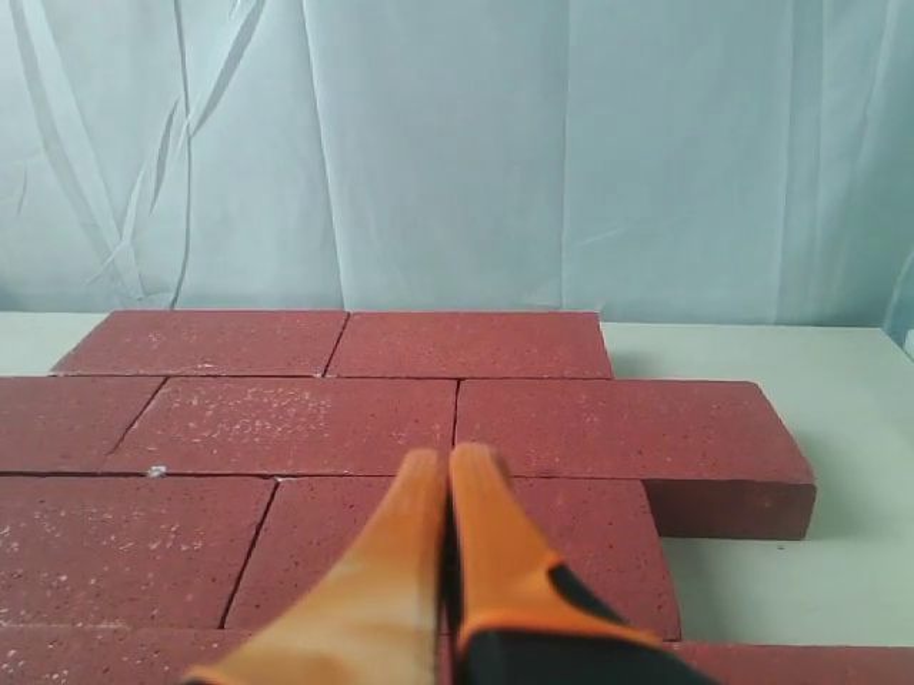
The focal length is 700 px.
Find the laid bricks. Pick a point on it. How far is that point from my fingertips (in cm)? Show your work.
Where the fingertips would meet: pixel (452, 498), depth ≈ 12.0 cm
Laid bricks: pixel (286, 421), depth ≈ 52.9 cm
Forward = object depth - fingertip depth = 52.9 - 12.0 = 40.9 cm
Right of the fingertips ≈ -12.6 cm
Down from the fingertips ≈ 5.0 cm
Distance = sqrt(forward^2 + right^2 + down^2) = sqrt(40.9^2 + (-12.6)^2 + 5.0^2) = 43.1 cm
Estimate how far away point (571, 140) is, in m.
0.697
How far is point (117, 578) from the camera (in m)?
0.401
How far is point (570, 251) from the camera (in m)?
0.749
